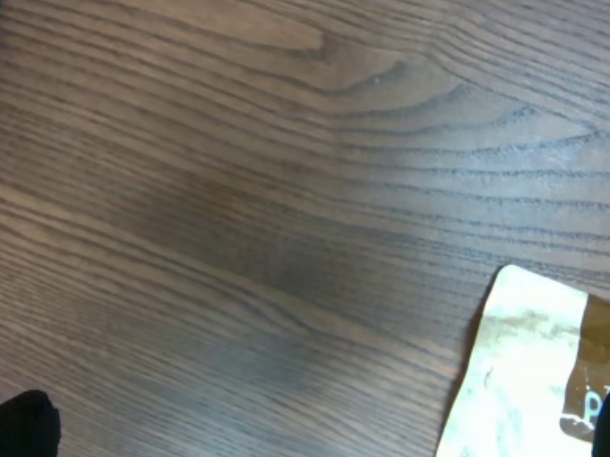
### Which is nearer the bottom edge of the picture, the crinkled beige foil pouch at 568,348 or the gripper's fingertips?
The gripper's fingertips.

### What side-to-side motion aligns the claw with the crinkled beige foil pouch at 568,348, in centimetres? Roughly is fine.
Right by 12 centimetres.

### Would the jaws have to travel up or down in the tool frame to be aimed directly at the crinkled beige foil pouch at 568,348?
Down.

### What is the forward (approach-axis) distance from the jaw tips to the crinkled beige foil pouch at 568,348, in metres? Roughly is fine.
Approximately 0.13 metres.

